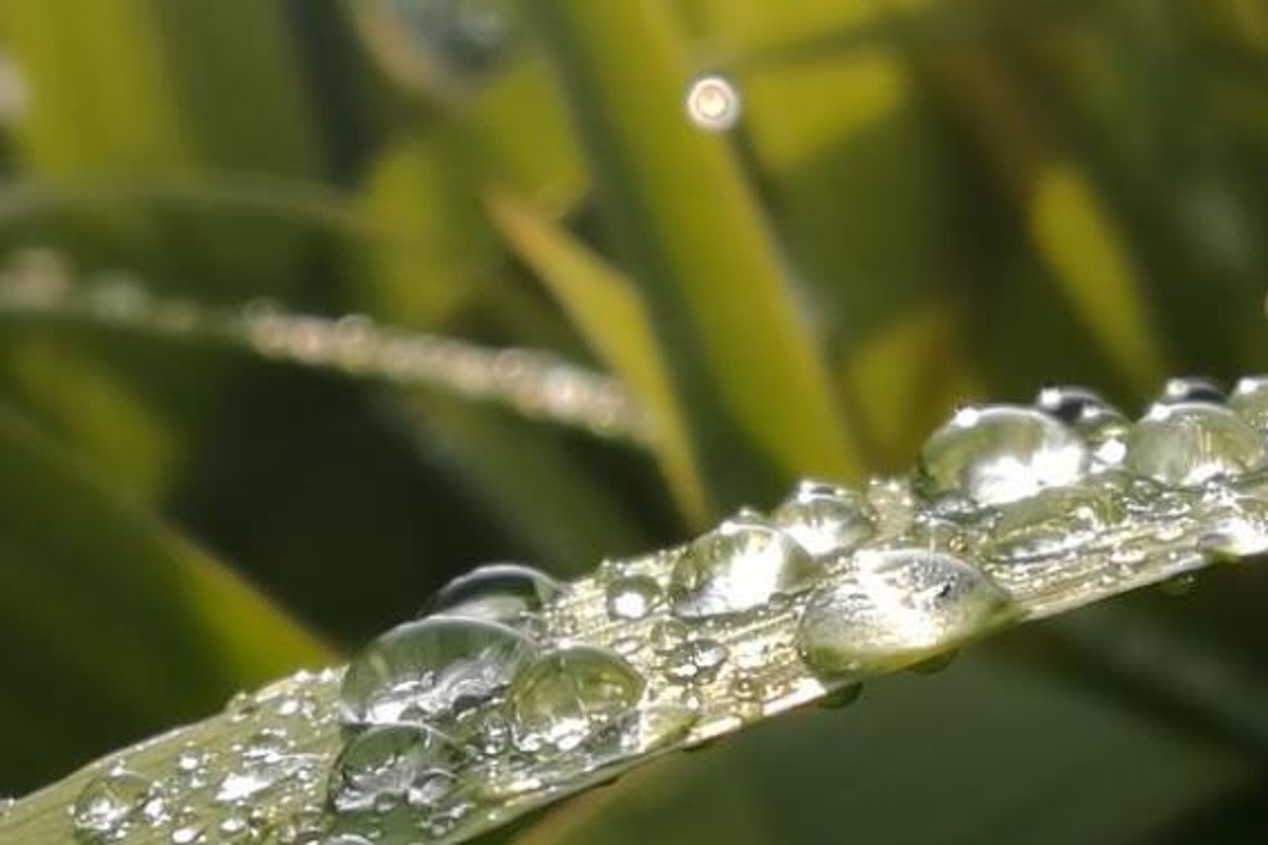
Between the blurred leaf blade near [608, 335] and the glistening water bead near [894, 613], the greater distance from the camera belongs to the blurred leaf blade.
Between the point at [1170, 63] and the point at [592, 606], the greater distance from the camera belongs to the point at [1170, 63].
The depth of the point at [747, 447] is 0.091 m.
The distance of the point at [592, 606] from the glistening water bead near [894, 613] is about 0.008 m.
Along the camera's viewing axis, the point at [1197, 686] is 0.096 m out.
